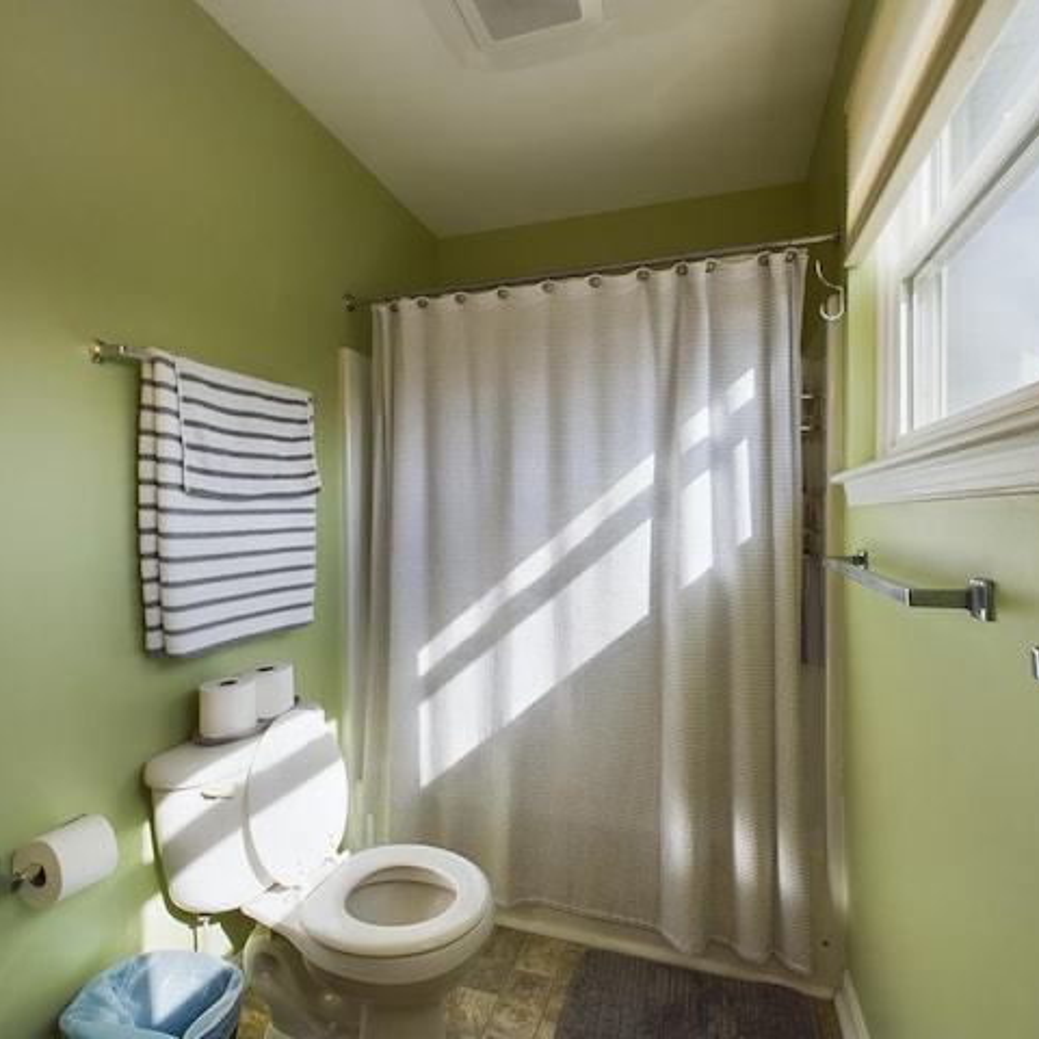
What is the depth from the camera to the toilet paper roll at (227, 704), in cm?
133.6
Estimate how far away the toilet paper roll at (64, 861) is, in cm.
100.9
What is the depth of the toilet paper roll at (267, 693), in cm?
145.9
